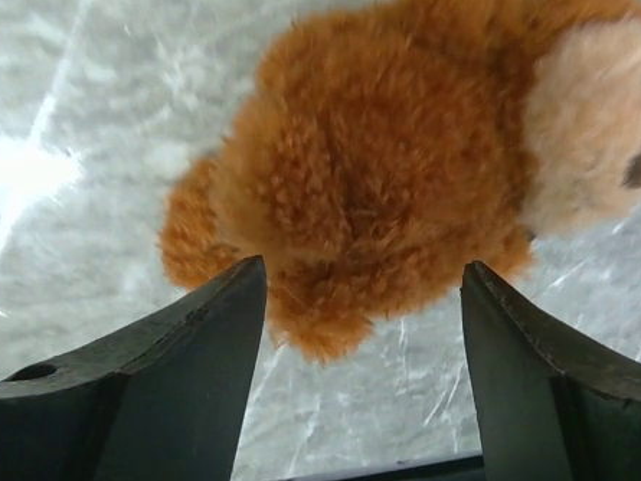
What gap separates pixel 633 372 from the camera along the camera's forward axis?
7.5 cm

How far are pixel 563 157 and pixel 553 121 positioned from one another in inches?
0.46

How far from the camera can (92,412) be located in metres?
0.067

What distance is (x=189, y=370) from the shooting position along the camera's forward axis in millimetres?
96

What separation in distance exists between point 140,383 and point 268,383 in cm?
21.2

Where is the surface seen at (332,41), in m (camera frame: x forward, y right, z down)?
(0.162, 0.003, -0.058)

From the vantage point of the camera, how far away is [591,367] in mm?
76

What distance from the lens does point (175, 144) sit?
231mm

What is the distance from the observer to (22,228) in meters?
0.232

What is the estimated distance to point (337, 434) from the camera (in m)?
0.307

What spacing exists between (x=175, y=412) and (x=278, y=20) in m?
0.171

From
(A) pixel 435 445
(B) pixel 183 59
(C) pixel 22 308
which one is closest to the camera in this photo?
(B) pixel 183 59

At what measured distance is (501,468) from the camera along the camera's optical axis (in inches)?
3.89

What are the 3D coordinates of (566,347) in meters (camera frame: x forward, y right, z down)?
(0.085, 0.038, 0.017)

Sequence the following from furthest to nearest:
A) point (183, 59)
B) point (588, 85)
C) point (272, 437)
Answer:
point (272, 437)
point (183, 59)
point (588, 85)

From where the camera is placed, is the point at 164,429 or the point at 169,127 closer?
the point at 164,429

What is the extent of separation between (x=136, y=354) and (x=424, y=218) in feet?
0.323

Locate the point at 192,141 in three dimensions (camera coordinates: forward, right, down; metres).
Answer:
(0.232, -0.051, -0.040)

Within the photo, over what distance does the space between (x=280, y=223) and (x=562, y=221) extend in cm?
9.6

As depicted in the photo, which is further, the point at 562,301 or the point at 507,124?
the point at 562,301

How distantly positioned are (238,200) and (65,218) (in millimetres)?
106

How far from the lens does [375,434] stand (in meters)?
0.313

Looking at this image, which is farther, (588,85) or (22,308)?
(22,308)
